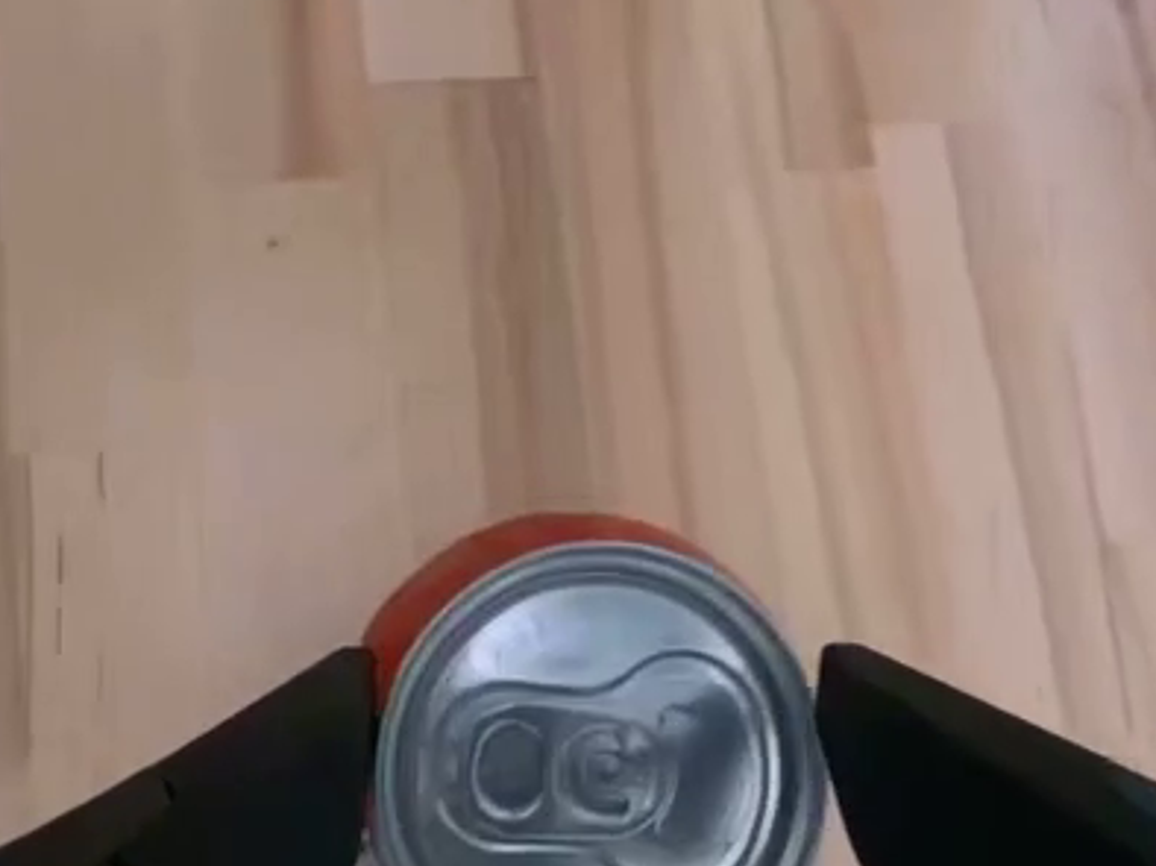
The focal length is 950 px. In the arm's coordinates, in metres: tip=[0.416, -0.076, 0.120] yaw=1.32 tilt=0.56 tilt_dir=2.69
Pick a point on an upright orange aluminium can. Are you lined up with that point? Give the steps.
Upright orange aluminium can: at (591, 773)
Where the gripper would land: (606, 679)
Offset right in the picture ≈ -0.002 m
Offset up in the picture ≈ -0.011 m
Picture right, in the arm's axes = (cos(yaw), sin(yaw)) = (cos(1.32), sin(1.32)) = (0.248, 0.969)
Picture up, in the arm's axes = (-sin(yaw), cos(yaw)) = (-0.969, 0.248)
Move = offset right * picture right + offset up * picture up = -0.002 * (0.248, 0.969) + (-0.011) * (-0.969, 0.248) = (0.010, -0.005) m
Target = tip + move = (0.416, -0.076) + (0.010, -0.005) = (0.426, -0.081) m
Distance to move = sqrt(0.010^2 + (-0.005)^2) = 0.011 m
Lined up (within 0.02 m)? 0.011 < 0.02, so yes
